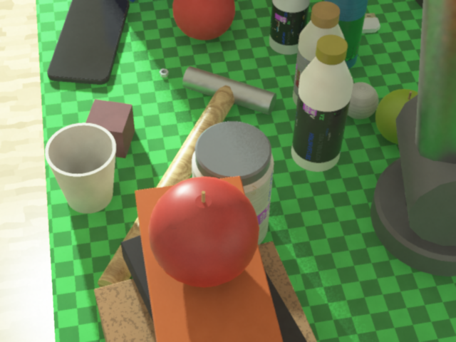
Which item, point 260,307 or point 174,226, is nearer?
point 174,226

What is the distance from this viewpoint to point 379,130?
2.984 ft

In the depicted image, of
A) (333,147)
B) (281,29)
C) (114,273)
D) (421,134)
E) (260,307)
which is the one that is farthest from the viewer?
(281,29)

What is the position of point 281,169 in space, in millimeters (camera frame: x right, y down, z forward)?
(59, -2, 896)

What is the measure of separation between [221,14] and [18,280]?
3.568 ft

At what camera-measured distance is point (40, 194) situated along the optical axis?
6.599ft

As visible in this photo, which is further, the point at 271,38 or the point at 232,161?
the point at 271,38

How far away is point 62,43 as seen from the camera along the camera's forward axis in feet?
3.307

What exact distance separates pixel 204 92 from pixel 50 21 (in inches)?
9.61

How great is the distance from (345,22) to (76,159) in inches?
13.71

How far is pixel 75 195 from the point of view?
0.823 metres

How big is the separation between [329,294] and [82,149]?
0.979 ft

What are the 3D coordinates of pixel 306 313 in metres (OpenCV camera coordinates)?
(0.077, 0.139, 0.783)

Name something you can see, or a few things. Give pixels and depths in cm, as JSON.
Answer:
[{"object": "cube", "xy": [115, 122], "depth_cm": 87.8}, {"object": "bottle", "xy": [322, 106], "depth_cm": 81.4}]

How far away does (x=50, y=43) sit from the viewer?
1.020m

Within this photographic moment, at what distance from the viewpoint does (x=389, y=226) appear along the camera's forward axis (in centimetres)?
80.8

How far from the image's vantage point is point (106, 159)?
850mm

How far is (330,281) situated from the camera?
80.6 cm
